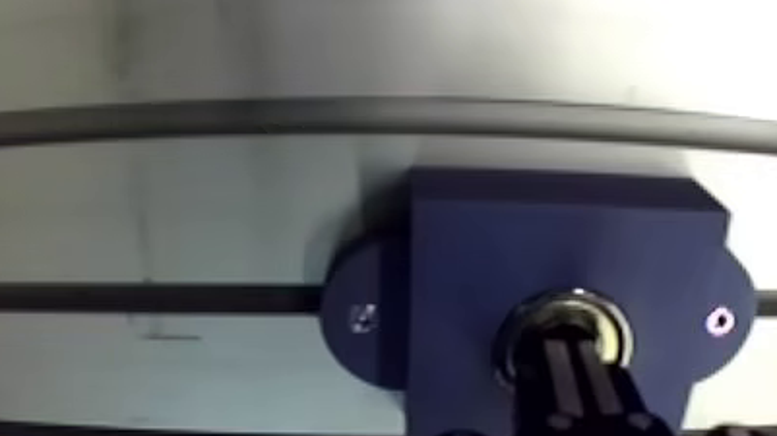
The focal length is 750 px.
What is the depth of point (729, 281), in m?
0.189
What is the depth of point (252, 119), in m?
0.178
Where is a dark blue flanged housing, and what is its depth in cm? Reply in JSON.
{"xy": [477, 250], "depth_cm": 16.5}
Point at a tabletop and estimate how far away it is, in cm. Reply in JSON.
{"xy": [99, 183], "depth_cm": 17.8}
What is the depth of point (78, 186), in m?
0.178
